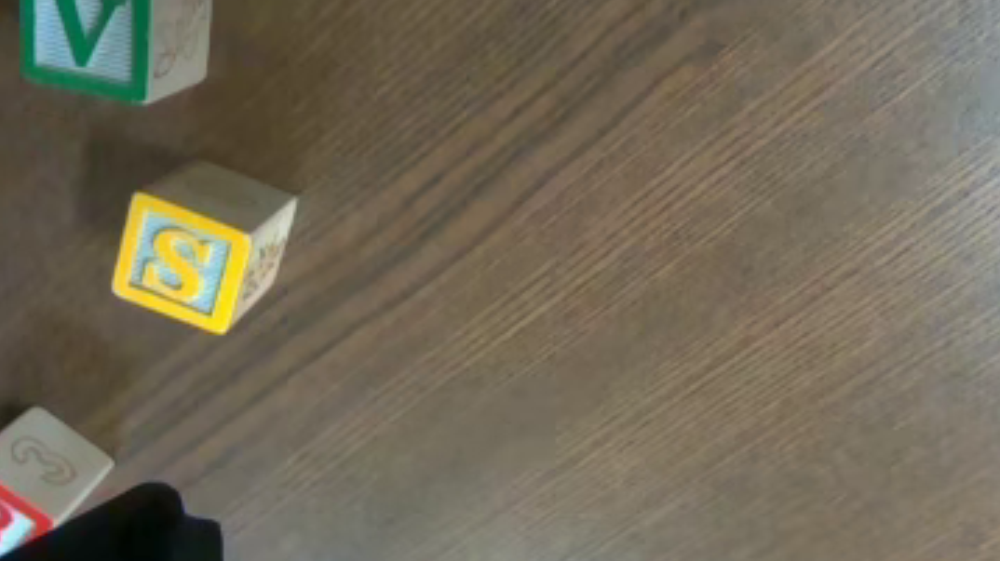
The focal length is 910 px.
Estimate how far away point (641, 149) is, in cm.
24.4
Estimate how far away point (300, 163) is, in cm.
24.8
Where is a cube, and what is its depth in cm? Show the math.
Position in the image: (208, 227)
Endpoints: (177, 316), (226, 171)
Span in pixels = √((226 - 177)² + (316 - 171)²) = 153 px
True span ≈ 4.0 cm
Distance from the camera = focal length × true span / span in pixels = 910 × 4.0 / 153 = 23.8 cm
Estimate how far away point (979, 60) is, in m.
0.23
